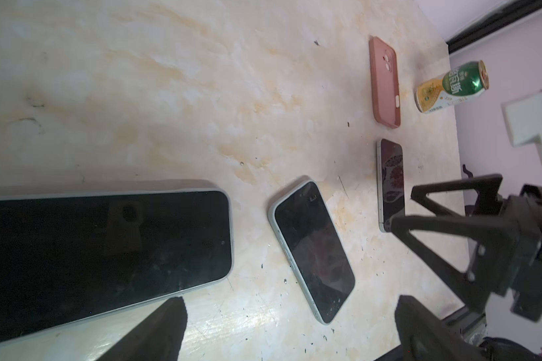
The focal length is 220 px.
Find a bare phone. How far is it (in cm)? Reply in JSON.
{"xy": [300, 220], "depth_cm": 24.6}
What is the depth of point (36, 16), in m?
0.144
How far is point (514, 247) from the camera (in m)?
0.137
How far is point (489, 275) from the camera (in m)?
0.150
